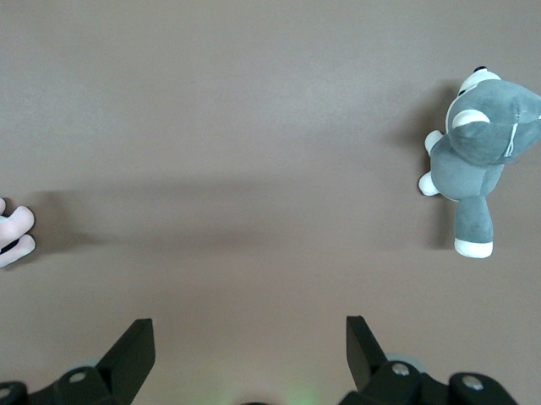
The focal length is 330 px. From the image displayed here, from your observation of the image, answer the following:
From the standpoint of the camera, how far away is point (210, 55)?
545 mm

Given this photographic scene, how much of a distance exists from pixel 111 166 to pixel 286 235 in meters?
0.342

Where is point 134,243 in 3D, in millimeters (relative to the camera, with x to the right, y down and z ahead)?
(-260, 75, 616)

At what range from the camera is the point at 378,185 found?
58.3 cm

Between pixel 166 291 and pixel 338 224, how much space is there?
355 mm

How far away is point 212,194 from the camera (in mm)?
593

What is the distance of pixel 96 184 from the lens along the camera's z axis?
59.3cm

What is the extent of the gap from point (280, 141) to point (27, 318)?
2.022 feet

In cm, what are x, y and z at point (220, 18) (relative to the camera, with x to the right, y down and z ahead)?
(-8.6, -30.4, 53.3)

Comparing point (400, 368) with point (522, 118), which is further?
point (522, 118)

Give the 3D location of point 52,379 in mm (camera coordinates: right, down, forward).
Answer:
(-461, 369, 680)

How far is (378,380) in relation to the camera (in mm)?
101

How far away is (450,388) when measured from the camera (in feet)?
0.323

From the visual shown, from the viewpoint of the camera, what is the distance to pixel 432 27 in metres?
0.528

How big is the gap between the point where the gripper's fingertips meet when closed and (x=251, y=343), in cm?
54.0

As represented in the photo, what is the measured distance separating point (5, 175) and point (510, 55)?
90.4cm

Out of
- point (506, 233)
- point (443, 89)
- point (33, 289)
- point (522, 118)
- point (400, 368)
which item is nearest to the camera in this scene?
point (400, 368)

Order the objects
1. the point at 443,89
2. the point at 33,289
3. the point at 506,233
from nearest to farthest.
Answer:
the point at 443,89
the point at 506,233
the point at 33,289

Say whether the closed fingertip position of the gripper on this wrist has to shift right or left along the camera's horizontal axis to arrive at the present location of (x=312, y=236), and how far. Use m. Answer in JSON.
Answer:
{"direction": "right", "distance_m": 0.084}

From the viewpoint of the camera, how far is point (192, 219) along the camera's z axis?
0.604 m

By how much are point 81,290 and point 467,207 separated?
0.712 metres

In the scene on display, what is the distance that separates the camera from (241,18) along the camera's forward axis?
532 millimetres

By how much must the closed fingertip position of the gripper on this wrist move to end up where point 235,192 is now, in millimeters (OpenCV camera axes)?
(-56, -80, 428)

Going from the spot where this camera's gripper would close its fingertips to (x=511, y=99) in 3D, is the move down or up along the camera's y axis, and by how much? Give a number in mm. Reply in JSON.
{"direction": "up", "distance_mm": 190}

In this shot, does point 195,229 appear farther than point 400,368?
Yes

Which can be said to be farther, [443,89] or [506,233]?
[506,233]

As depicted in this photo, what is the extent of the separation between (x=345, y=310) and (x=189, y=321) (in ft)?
1.008
